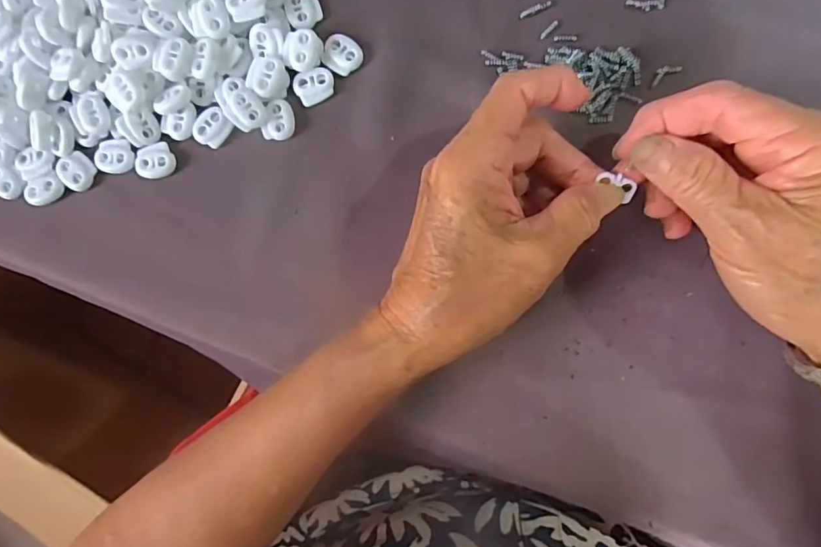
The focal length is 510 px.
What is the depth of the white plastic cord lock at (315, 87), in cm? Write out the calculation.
Edges: (294, 93), (333, 77)
True span ≈ 2.3 cm
Span in pixels = √((333 - 294)² + (93 - 77)²) = 42 px
Depth = focal length · true span / span in pixels = 510 · 2.3 / 42 = 27.9 cm
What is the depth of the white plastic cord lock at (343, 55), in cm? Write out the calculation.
Edges: (326, 40), (358, 68)
True span ≈ 2.4 cm
Span in pixels = √((358 - 326)² + (68 - 40)²) = 43 px
Depth = focal length · true span / span in pixels = 510 · 2.4 / 43 = 28.5 cm
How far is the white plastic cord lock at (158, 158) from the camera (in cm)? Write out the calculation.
Edges: (134, 161), (176, 161)
True span ≈ 2.4 cm
Span in pixels = 176 - 134 = 42 px
Depth = focal length · true span / span in pixels = 510 · 2.4 / 42 = 29.1 cm
